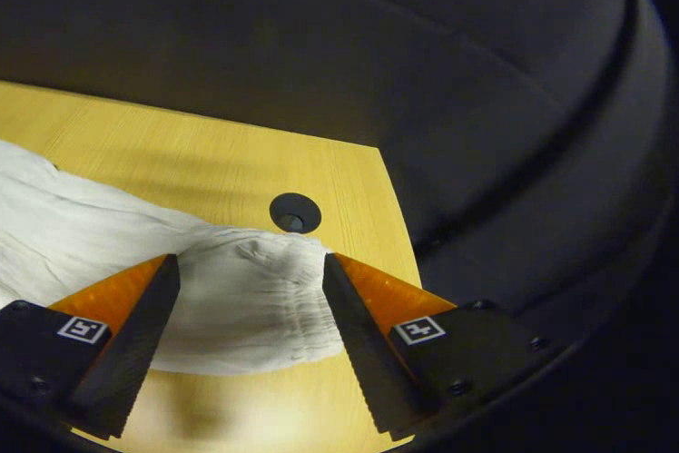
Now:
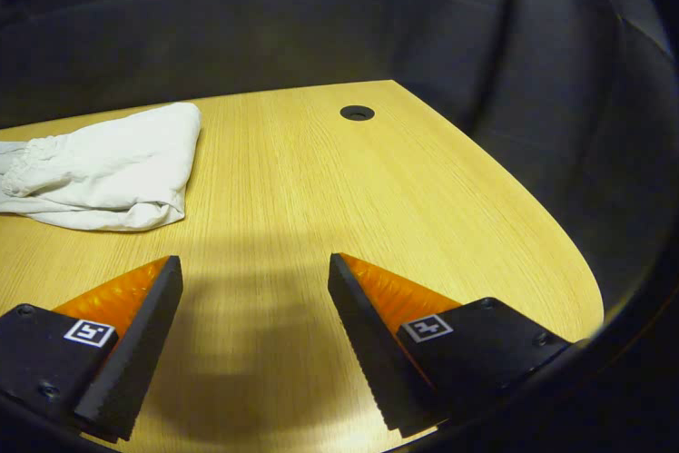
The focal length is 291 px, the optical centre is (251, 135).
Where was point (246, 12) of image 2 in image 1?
[172, 5]
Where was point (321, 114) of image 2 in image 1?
[233, 202]
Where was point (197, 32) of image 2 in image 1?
[94, 21]
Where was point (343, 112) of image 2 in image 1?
[269, 206]
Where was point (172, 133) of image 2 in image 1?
[4, 195]
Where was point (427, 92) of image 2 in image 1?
[414, 178]
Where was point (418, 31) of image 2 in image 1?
[448, 103]
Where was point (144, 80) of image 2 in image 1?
[35, 68]
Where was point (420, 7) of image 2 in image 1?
[471, 73]
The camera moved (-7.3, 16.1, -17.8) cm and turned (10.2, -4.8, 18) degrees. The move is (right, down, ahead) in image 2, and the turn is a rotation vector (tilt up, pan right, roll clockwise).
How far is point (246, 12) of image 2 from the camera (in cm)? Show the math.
In image 1: (172, 5)
Lens distortion: too large to triangulate
Estimated depth ≈ 43.2 cm
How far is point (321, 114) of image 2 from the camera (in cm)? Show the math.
In image 1: (233, 202)
Lens distortion: too large to triangulate
Estimated depth ≈ 44.8 cm
